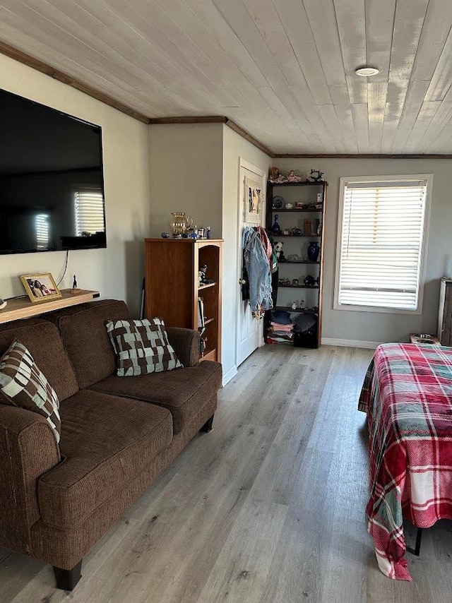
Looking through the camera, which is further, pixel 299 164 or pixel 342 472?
pixel 299 164

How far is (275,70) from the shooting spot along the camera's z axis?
255 centimetres

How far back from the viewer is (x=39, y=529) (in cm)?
175

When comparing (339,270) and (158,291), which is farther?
(339,270)

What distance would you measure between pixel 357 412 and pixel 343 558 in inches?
67.6

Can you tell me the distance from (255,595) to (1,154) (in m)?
2.41

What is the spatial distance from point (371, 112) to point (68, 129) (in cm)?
227

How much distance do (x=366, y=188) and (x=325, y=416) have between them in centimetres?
312

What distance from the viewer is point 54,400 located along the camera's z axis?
84.2 inches

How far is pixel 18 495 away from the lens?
1705 millimetres

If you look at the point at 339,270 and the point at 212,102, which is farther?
the point at 339,270

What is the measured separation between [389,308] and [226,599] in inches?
173

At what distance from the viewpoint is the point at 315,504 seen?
7.92 feet

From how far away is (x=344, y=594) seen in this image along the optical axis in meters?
1.82

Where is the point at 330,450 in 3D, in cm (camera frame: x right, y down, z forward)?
(71, 102, 300)

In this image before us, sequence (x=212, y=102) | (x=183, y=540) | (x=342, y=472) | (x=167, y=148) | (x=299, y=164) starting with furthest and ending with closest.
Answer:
(x=299, y=164), (x=167, y=148), (x=212, y=102), (x=342, y=472), (x=183, y=540)

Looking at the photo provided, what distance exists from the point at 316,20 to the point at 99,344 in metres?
2.17

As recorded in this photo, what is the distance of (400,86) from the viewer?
2781 mm

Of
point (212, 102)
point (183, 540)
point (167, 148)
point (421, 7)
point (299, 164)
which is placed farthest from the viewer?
point (299, 164)

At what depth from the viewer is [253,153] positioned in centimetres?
474

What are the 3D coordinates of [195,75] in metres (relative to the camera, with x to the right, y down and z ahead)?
(-0.19, -1.38, 2.67)

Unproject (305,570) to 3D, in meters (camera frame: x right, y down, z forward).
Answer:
(0.35, 1.19, 1.95)

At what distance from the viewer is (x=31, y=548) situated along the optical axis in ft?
5.84
